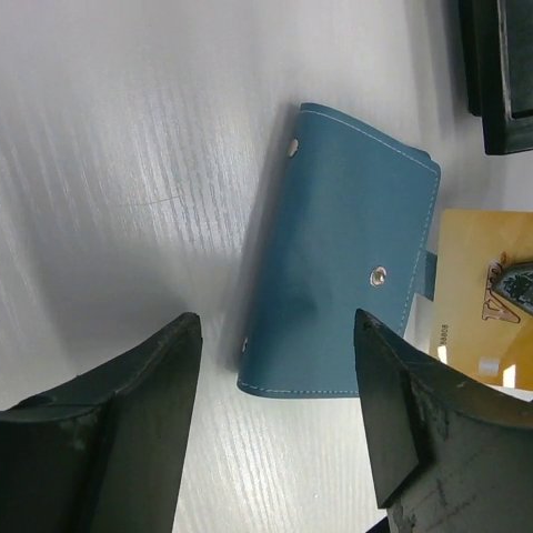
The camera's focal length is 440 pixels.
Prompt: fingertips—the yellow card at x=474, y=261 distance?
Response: approximately 9.8 cm

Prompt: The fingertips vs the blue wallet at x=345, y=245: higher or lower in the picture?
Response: lower

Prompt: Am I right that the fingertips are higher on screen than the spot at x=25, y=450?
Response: yes

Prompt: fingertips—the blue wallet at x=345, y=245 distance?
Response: approximately 4.0 cm

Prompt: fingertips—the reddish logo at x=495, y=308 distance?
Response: approximately 10.4 cm

